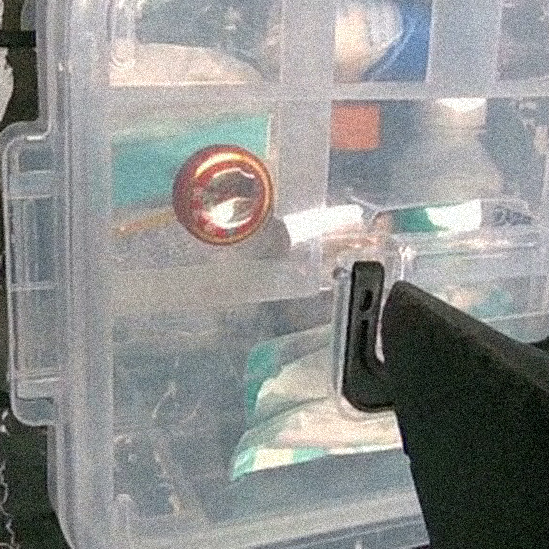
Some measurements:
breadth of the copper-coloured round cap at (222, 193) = 0.9 in
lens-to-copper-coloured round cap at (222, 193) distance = 7.0 in
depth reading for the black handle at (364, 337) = 7.3 in
